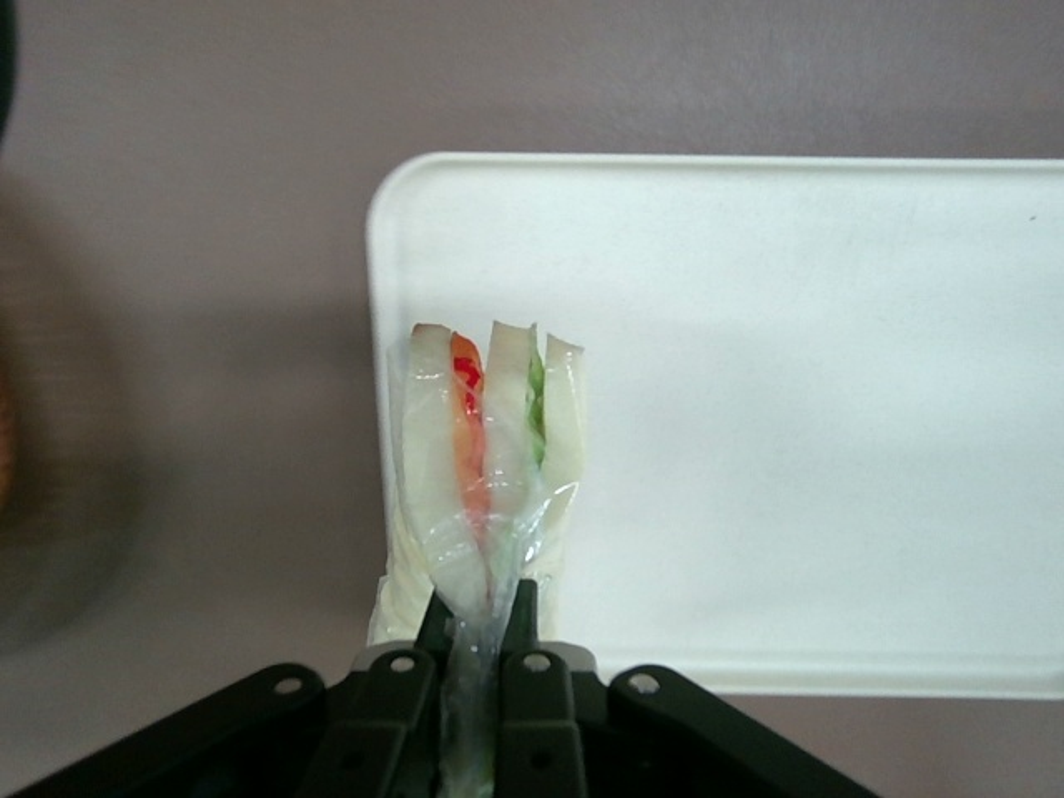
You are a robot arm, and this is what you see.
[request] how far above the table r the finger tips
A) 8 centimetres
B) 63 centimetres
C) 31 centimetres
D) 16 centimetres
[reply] D
